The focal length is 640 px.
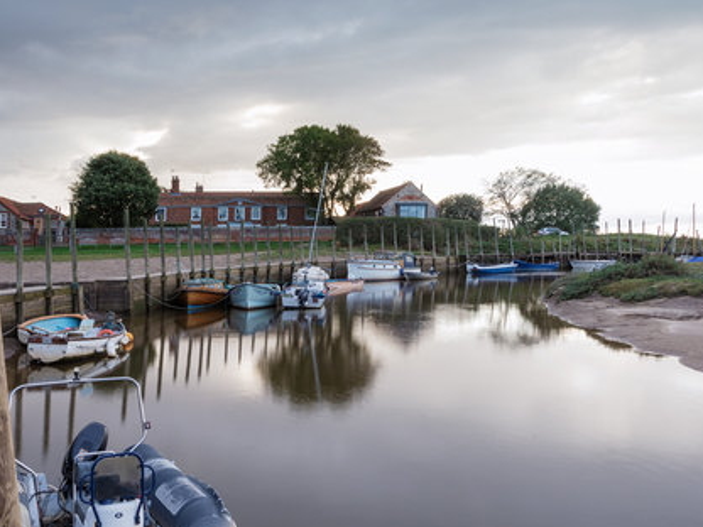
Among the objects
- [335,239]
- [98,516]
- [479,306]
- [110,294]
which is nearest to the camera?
[98,516]

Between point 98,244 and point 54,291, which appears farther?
point 98,244

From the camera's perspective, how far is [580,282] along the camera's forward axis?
33.0 m

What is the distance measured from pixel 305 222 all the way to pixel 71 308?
42.7 meters

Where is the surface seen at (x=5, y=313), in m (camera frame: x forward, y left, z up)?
(17.42, 9.64, -1.39)

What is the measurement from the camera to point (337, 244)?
59.3 metres

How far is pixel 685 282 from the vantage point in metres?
26.2

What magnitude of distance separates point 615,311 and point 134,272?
72.6ft

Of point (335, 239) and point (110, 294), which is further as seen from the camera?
point (335, 239)

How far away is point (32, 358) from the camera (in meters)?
15.0

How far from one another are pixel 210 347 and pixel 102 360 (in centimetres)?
390

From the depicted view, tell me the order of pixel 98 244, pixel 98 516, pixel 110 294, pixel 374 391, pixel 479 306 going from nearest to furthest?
pixel 98 516, pixel 374 391, pixel 110 294, pixel 479 306, pixel 98 244

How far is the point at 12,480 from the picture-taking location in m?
2.69

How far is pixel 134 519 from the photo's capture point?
190 inches

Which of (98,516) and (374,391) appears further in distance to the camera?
(374,391)

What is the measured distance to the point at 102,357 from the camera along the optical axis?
643 inches

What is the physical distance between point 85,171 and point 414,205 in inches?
1263

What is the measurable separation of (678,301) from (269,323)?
15624 mm

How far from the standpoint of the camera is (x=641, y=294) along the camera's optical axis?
27.1 m

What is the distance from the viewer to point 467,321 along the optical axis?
26.7 m

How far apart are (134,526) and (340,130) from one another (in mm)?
61029

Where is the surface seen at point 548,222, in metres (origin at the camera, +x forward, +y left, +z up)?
(77.78, -23.30, 4.80)

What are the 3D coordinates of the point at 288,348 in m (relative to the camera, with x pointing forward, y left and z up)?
(19.69, 1.97, -2.66)
